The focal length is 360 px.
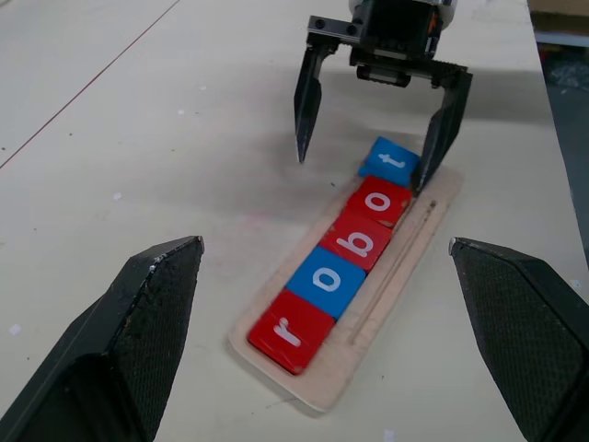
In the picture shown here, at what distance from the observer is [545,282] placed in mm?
70

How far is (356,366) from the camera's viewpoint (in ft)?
0.532

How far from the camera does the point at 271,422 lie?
15.1 centimetres

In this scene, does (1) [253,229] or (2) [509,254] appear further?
(1) [253,229]

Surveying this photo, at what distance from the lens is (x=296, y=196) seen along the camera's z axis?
225 mm

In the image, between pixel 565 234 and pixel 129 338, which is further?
pixel 565 234

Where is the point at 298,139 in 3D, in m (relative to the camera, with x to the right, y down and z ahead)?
(0.003, -0.052, 0.230)

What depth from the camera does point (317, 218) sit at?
0.215 m

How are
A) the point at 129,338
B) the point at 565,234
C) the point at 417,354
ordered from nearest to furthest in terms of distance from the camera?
1. the point at 129,338
2. the point at 417,354
3. the point at 565,234

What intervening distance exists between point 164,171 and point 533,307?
0.218 meters

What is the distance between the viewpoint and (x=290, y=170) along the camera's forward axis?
0.783 feet

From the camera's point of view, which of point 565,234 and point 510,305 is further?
point 565,234

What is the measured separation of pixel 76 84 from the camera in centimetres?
29.6

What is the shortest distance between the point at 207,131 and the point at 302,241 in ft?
0.376

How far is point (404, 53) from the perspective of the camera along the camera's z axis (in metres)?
0.198

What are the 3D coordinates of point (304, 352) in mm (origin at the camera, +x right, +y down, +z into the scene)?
(5, 60, 167)

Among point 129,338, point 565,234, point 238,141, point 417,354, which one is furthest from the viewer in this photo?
point 238,141

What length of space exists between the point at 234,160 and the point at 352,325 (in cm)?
13.3

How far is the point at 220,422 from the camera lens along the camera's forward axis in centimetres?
15.1

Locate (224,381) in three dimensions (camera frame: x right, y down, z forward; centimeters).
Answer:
(-3.1, 7.1, 16.0)

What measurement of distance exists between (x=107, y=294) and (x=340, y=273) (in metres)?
0.135

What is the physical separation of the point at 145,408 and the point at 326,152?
205mm

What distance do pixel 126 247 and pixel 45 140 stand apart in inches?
4.91
